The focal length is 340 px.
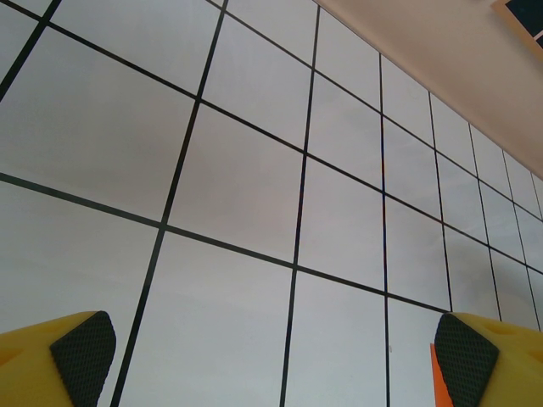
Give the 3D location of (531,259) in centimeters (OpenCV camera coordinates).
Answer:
(38.2, 7.8, 48.5)

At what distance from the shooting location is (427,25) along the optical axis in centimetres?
41.3

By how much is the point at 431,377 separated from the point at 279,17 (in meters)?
0.361

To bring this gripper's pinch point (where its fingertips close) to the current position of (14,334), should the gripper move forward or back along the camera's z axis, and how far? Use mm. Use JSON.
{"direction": "back", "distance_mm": 17}

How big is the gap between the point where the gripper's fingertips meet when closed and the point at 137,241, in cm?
12.4

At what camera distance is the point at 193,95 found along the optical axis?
0.242m

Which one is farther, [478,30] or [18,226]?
[478,30]

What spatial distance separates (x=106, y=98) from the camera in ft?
0.674

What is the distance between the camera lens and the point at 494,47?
1.414 ft

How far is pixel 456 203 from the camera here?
1.344 feet

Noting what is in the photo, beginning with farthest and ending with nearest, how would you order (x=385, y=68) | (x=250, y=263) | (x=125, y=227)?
(x=385, y=68), (x=250, y=263), (x=125, y=227)

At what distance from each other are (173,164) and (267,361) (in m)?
0.139

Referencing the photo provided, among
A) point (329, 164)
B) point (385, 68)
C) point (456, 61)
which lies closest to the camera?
point (329, 164)

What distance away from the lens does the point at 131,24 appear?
23.1cm

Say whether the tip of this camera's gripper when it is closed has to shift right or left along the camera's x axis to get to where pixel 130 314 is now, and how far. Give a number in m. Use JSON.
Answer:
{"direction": "left", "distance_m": 0.076}

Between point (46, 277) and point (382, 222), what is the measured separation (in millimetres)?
267

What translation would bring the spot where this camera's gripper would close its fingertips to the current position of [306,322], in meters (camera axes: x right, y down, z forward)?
(0.025, 0.049, 0.143)

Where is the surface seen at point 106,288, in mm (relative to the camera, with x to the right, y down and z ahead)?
(-86, 44, 175)

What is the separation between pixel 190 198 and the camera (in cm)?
21.7

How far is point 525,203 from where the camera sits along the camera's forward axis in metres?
0.536

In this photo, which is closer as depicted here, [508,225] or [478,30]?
[478,30]

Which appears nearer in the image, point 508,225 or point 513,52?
point 513,52

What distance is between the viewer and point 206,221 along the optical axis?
21.8 cm

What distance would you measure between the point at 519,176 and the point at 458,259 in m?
0.297

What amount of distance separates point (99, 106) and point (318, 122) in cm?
18.4

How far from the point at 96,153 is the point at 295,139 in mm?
157

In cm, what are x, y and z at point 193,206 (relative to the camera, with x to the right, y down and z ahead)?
(-4.9, 0.1, 21.6)
